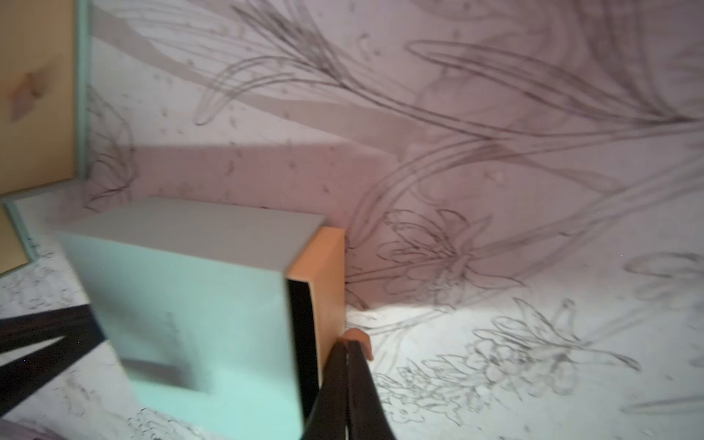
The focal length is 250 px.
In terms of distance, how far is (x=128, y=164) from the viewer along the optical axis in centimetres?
11.6

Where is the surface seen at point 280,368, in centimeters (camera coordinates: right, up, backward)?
(-2.2, -4.9, -8.5)

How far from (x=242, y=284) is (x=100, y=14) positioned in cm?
10.9

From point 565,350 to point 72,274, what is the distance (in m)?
0.278

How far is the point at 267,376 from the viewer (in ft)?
0.289

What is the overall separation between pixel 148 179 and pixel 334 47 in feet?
0.337

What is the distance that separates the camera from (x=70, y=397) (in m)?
0.257

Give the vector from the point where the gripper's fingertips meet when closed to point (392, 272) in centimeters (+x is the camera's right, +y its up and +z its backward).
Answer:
(1.8, 2.9, -0.5)

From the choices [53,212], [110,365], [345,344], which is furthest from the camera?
[110,365]

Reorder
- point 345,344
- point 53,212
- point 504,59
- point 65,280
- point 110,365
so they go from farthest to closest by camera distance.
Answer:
point 110,365
point 65,280
point 53,212
point 345,344
point 504,59

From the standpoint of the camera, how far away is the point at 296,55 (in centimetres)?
8.0

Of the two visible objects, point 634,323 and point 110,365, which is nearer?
point 634,323

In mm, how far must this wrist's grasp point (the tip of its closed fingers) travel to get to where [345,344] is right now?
8

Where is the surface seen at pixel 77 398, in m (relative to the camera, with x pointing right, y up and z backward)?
(-0.277, -0.177, -0.254)

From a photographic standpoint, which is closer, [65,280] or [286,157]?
[286,157]

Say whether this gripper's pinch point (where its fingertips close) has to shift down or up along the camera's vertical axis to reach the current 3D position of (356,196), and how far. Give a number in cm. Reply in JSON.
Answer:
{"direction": "up", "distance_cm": 5.7}

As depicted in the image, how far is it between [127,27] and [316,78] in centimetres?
7.6

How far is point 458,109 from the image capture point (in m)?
0.074

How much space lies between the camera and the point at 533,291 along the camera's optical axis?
0.088m

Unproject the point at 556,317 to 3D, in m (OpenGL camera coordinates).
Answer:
(0.076, -0.035, -0.090)

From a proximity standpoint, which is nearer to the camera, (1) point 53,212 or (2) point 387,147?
(2) point 387,147

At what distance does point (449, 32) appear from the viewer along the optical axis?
0.222 feet

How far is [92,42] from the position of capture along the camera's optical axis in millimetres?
97

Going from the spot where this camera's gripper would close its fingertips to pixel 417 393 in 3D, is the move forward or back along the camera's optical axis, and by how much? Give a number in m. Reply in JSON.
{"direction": "forward", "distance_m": 0.027}

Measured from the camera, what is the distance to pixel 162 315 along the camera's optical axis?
0.091 metres

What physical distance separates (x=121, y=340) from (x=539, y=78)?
0.175 meters

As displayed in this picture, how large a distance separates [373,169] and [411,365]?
0.289 ft
